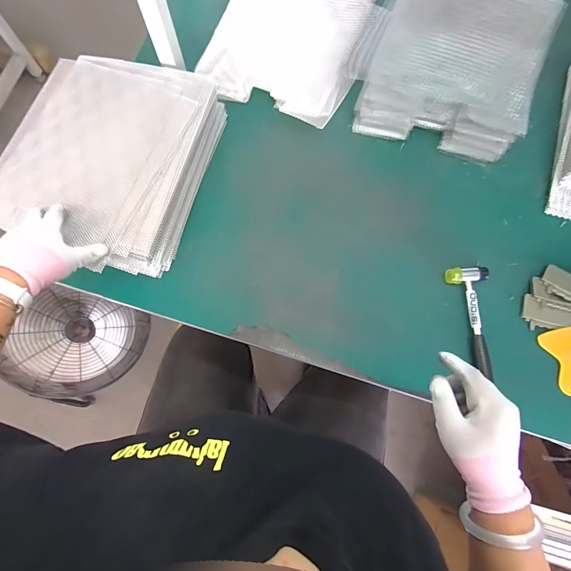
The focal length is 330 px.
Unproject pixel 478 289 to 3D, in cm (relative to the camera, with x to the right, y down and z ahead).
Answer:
(32.2, 1.2, 56.5)

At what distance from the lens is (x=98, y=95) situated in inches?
23.64

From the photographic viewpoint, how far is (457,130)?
598 millimetres

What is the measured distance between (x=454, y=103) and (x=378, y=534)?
0.637m

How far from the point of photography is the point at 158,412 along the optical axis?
644mm

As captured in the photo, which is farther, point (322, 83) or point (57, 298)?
point (57, 298)

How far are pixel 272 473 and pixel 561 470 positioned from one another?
1.151m

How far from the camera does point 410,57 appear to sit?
64.1 cm

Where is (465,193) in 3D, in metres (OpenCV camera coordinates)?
(0.313, -0.154, 0.605)

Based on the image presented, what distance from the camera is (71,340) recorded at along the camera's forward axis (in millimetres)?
954

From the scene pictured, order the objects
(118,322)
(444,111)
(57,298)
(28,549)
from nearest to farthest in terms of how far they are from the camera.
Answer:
(28,549) < (444,111) < (57,298) < (118,322)

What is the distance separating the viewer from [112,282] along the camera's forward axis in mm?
510

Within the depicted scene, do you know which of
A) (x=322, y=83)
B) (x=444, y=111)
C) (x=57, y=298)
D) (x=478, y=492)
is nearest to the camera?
(x=478, y=492)

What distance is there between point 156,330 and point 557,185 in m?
1.225

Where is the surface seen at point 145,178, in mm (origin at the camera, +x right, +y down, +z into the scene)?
(-224, -167, 541)

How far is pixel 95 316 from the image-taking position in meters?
1.004

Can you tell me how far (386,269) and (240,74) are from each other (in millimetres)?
468

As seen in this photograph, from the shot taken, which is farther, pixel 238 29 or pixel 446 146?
pixel 238 29

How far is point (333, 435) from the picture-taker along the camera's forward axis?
0.591 m

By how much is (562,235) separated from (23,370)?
4.251ft

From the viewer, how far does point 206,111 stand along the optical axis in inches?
23.42

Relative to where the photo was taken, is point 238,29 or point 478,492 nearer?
point 478,492

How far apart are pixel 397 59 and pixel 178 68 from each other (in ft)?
1.292
